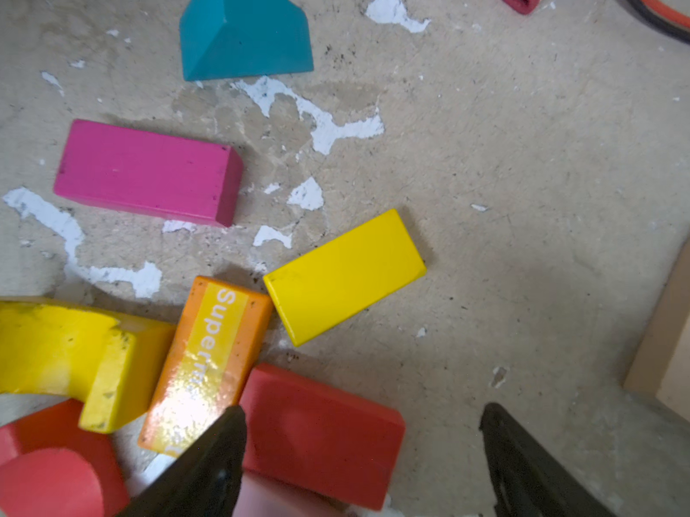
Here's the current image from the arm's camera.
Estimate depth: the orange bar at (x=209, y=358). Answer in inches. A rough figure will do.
Roughly 4 in from the viewpoint.
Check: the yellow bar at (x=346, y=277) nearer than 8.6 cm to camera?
No.
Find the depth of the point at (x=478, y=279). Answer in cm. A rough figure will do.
I'd say 13 cm.
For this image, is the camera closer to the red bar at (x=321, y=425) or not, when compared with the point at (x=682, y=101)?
Yes.
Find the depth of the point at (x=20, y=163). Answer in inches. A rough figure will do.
I'd say 5 in.
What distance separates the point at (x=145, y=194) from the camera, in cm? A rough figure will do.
It's roughly 11 cm from the lens.
